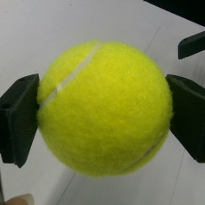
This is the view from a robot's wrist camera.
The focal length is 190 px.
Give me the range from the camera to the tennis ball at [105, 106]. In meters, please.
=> Approximately 0.079 m.
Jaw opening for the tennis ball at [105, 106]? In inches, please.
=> Roughly 2.6 in.
